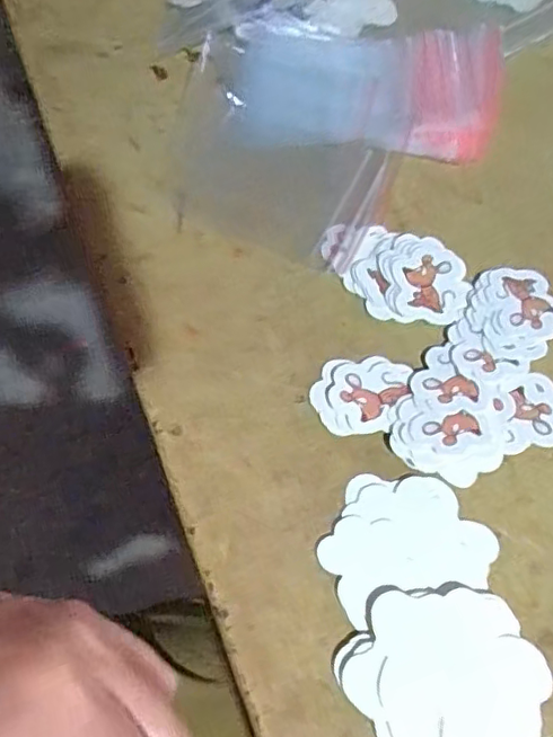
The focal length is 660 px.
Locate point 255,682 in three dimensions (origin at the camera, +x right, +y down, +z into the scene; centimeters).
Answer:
(-0.7, 11.2, 23.3)

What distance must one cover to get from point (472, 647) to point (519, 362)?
124mm

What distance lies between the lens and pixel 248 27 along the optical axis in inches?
15.52

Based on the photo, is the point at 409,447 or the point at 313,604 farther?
the point at 409,447

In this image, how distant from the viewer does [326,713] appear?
228 mm

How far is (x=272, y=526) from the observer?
26.1cm

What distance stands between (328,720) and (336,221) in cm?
22.4

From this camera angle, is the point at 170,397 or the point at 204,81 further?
the point at 204,81

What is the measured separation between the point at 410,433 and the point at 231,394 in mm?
78

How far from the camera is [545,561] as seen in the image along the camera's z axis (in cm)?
25.4

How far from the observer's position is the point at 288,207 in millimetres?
342

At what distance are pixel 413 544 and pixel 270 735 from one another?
86mm

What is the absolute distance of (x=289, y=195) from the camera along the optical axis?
34.5 centimetres

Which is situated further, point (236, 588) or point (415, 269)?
point (415, 269)

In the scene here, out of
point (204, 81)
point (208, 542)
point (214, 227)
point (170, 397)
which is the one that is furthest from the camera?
point (204, 81)

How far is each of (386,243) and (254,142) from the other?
0.098 m

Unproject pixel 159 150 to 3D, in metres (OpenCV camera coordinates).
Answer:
(-0.065, -0.121, 0.367)

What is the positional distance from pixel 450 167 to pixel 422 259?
0.068m

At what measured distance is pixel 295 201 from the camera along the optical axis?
1.127 feet

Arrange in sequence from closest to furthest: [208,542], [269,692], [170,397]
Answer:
[269,692] → [208,542] → [170,397]

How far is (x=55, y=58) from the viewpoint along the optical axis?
40.8 centimetres

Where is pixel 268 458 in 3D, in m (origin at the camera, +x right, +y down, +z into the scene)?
(-0.004, 0.038, 0.276)

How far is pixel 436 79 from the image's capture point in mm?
366
